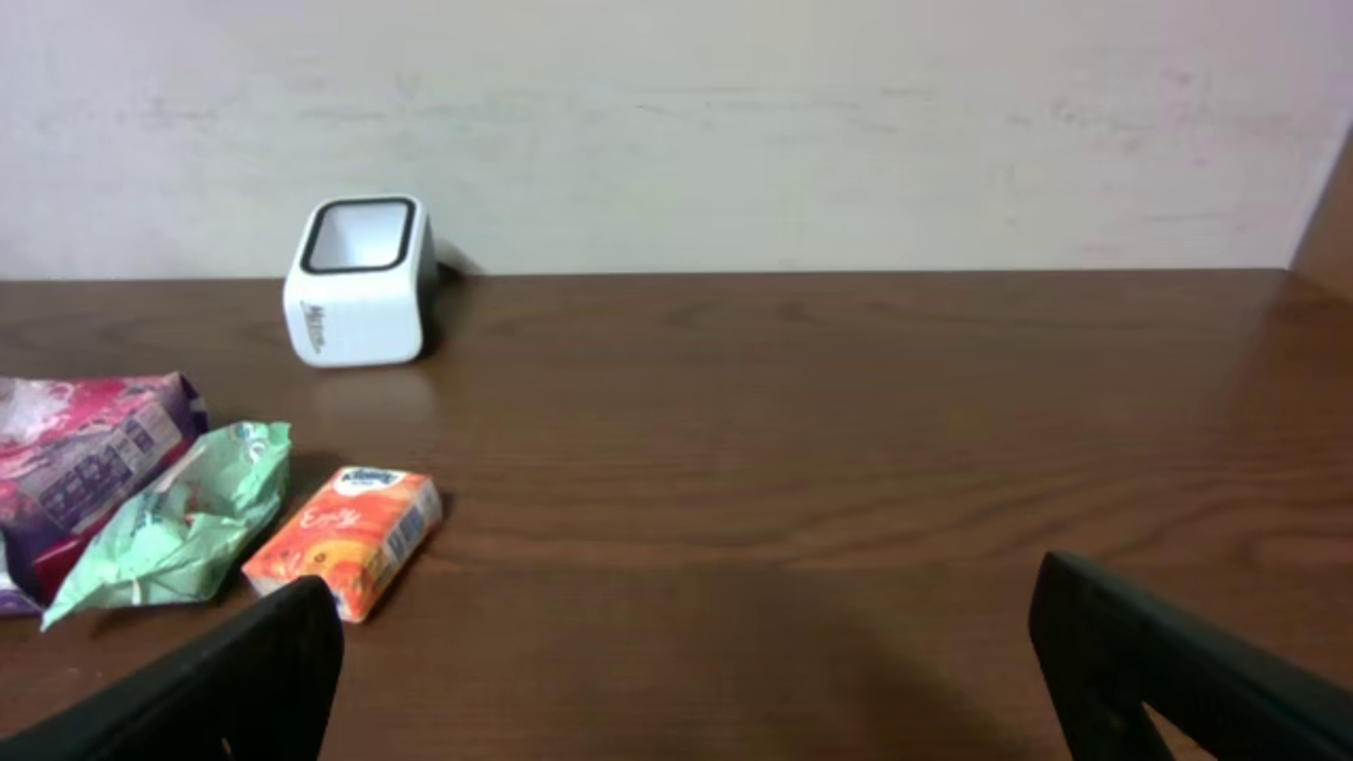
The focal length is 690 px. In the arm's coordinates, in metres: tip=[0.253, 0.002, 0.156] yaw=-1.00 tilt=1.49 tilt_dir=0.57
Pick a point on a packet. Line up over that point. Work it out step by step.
Packet: at (157, 559)
Where the gripper would land: below the image
Error right in the image ~ -0.214 m
Error up in the image ~ 0.140 m
Image right, in the arm's axes = (cos(yaw), sin(yaw)) = (cos(-1.00), sin(-1.00)) = (0.540, -0.841)
Image up, in the arm's axes = (-sin(yaw), cos(yaw)) = (0.841, 0.540)
Move = error right * image right + error up * image up = -0.214 * (0.540, -0.841) + 0.140 * (0.841, 0.540) = (0.002, 0.256) m
New position = tip + move = (0.253, 0.002) + (0.002, 0.256) = (0.255, 0.258) m
Distance to move = sqrt(0.002**2 + 0.256**2) = 0.256 m
Lined up to begin with (within 0.02 m)? 0.256 >= 0.02, so no
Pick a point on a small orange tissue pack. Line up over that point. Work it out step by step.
Small orange tissue pack: at (345, 542)
Where the gripper would land: below the image
Error right in the image ~ -0.143 m
Error up in the image ~ 0.156 m
Image right, in the arm's axes = (cos(yaw), sin(yaw)) = (cos(-1.00), sin(-1.00)) = (0.540, -0.841)
Image up, in the arm's axes = (-sin(yaw), cos(yaw)) = (0.841, 0.540)
Move = error right * image right + error up * image up = -0.143 * (0.540, -0.841) + 0.156 * (0.841, 0.540) = (0.054, 0.205) m
New position = tip + move = (0.253, 0.002) + (0.054, 0.205) = (0.307, 0.207) m
Distance to move = sqrt(0.054**2 + 0.205**2) = 0.212 m
Lined up to begin with (within 0.02 m)? 0.212 >= 0.02, so no
